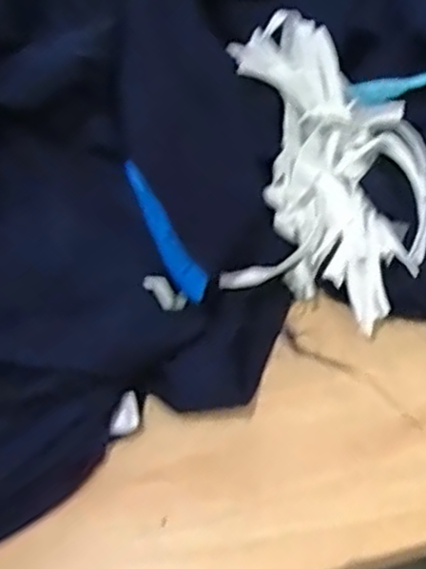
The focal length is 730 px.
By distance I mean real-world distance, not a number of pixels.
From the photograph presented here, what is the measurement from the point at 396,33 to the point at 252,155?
17.3 centimetres

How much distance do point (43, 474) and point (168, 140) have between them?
0.26m

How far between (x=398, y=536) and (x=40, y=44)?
43.7 centimetres

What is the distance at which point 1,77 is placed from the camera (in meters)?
0.54

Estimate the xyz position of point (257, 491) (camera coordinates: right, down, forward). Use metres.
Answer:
(0.034, 0.144, 0.537)

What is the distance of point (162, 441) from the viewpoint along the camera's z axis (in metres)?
0.56

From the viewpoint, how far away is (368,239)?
595mm

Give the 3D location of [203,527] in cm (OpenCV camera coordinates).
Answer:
(-0.3, 16.4, 53.1)

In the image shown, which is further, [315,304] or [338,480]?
[315,304]

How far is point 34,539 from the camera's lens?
0.54 metres

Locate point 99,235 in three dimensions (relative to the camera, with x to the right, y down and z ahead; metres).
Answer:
(-0.079, -0.037, 0.542)

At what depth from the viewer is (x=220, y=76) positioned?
61.4 cm

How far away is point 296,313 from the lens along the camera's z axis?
613mm

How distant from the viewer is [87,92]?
55.3 centimetres

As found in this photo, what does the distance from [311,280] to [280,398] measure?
0.10 m

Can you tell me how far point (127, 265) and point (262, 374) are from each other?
135 millimetres

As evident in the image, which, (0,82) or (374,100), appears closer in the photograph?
(0,82)

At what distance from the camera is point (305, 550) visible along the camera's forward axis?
0.51m

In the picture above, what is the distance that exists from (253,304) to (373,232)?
0.12 meters

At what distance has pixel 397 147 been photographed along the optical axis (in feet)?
1.98

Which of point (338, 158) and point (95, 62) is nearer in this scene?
point (95, 62)
